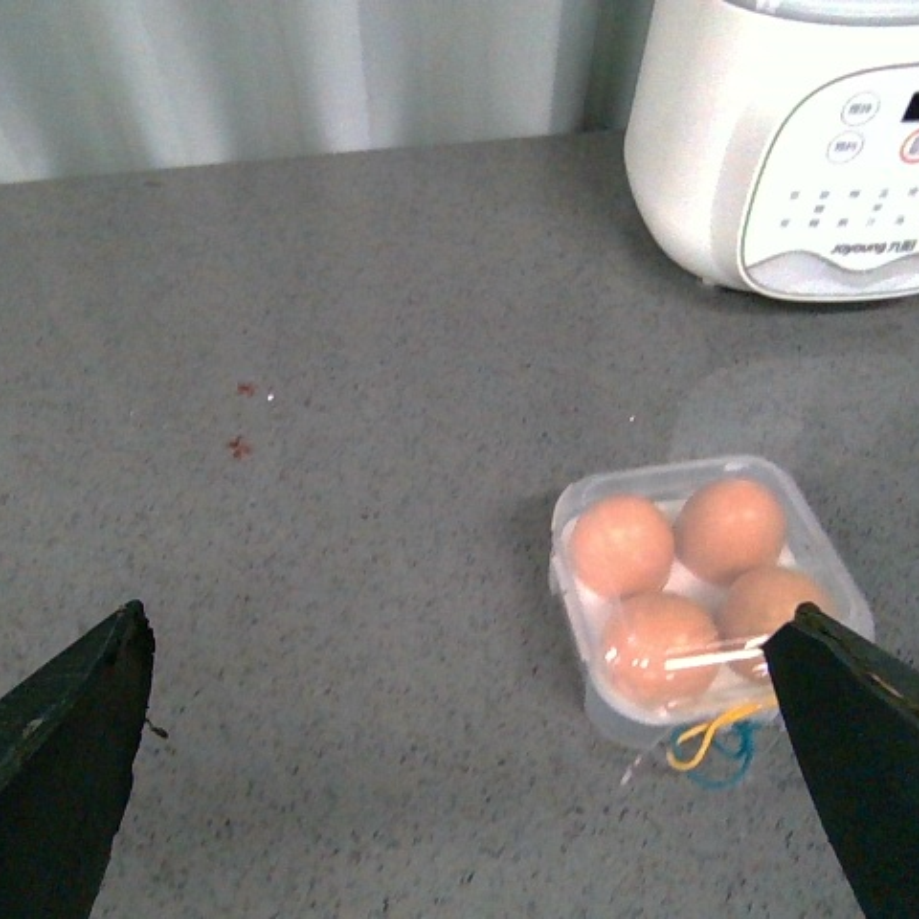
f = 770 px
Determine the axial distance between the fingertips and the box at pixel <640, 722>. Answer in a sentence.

The forward offset of the box from the gripper's fingertips along the tool axis is 117 millimetres.

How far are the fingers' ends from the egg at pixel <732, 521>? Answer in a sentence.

The distance separating the egg at pixel <732, 521> from the fingertips is 238 millimetres.

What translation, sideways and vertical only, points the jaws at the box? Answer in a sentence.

The sideways and vertical offset from the gripper's axis to the box is 83 millimetres to the right and 149 millimetres down.

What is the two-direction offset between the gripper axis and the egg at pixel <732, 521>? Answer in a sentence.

In the tool frame, pointing the fingers straight at the egg at pixel <732, 521> calls for a shift of 128 millimetres to the right and 99 millimetres down.

